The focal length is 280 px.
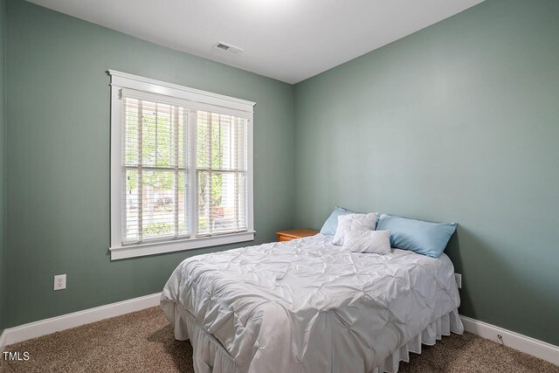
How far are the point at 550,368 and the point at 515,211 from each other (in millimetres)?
1075

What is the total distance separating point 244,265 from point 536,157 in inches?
90.3

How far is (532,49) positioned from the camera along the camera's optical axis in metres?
2.13

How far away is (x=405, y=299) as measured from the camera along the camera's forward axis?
185 cm

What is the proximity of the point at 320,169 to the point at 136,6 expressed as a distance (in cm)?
262

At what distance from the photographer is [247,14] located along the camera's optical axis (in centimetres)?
249

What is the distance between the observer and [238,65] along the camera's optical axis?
3.58m

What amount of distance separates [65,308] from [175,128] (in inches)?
77.0

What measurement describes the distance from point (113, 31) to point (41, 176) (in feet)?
5.00

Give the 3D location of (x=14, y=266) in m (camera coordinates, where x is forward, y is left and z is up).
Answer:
(2.31, 2.15, -0.65)

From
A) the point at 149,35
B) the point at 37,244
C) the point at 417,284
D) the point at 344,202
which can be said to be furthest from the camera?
the point at 344,202

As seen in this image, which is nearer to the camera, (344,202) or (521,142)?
(521,142)

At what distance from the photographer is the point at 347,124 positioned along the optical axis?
349 cm

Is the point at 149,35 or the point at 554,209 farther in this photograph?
the point at 149,35

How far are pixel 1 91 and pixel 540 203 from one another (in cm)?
413

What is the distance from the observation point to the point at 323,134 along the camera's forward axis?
149 inches

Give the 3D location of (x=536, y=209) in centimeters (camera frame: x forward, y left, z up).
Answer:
(210, -190, -17)

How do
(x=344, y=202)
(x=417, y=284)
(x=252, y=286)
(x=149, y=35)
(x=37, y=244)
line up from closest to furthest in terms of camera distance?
1. (x=252, y=286)
2. (x=417, y=284)
3. (x=37, y=244)
4. (x=149, y=35)
5. (x=344, y=202)

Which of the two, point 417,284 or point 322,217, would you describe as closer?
point 417,284

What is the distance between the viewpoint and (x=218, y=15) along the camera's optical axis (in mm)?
2512

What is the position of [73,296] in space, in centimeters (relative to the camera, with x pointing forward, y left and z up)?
(256, 185, -99)

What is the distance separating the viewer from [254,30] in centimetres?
275

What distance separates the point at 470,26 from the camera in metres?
2.44
